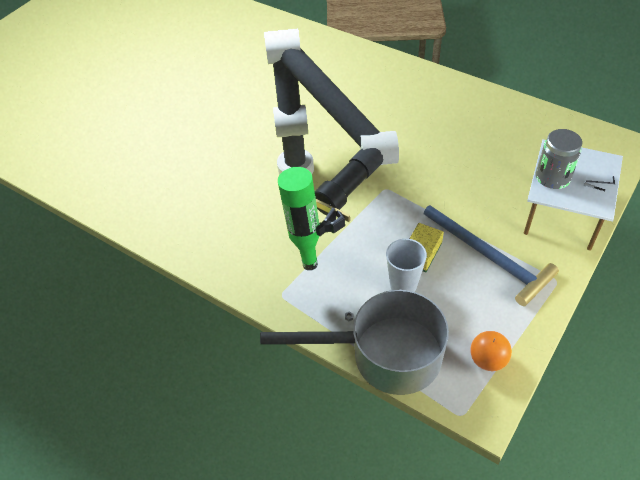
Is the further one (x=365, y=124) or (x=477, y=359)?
(x=365, y=124)

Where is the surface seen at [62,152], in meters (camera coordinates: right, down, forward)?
(-0.639, -0.217, 1.676)

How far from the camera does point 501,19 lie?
3.271 metres

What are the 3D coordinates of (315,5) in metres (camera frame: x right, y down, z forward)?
(-0.023, -1.186, 3.417)

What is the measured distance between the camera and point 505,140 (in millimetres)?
1631

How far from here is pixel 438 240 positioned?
55.20 inches

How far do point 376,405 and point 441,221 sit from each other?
2.707ft

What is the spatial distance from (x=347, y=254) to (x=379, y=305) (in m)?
0.188

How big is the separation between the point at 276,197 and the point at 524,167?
1.905 ft

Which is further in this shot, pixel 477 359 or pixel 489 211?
pixel 489 211

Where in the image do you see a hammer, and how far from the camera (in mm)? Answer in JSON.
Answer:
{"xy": [498, 258], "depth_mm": 1386}

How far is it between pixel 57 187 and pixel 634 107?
2.347 meters

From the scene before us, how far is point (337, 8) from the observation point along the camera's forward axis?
2589 mm

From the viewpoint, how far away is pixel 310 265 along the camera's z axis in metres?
1.304

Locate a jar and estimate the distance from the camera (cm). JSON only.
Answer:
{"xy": [559, 158], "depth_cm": 129.4}

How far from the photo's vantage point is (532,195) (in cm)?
135.6

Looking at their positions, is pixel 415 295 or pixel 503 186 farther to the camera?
pixel 503 186

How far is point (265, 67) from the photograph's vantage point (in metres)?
1.849

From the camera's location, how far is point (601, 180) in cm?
137.3
